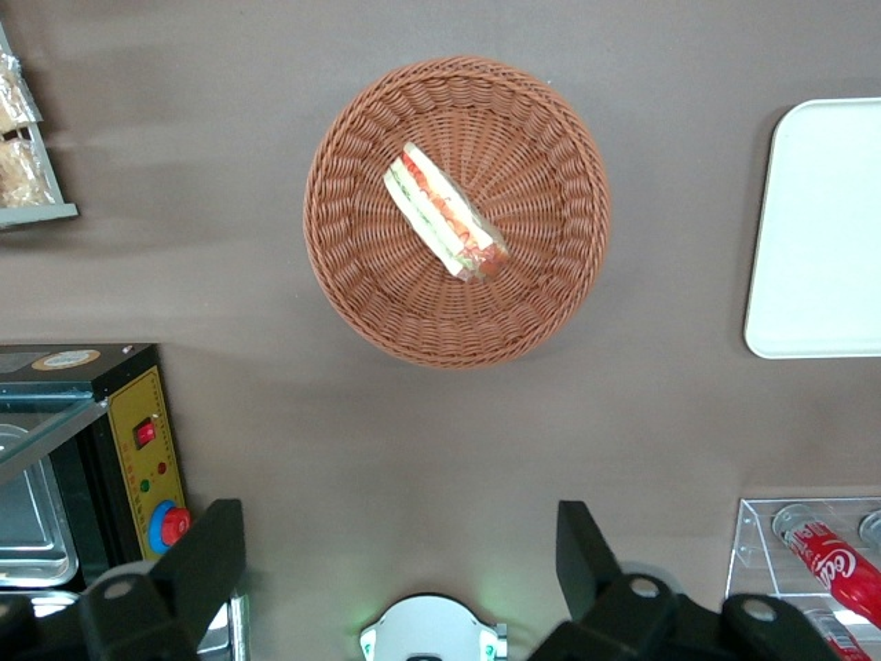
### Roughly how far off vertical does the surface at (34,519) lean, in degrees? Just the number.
87

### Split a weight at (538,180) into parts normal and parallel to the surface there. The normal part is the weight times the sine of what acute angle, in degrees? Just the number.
87

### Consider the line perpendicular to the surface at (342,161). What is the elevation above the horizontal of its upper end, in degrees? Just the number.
28

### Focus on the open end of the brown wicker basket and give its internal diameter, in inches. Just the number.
10.8

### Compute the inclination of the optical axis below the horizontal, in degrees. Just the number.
73

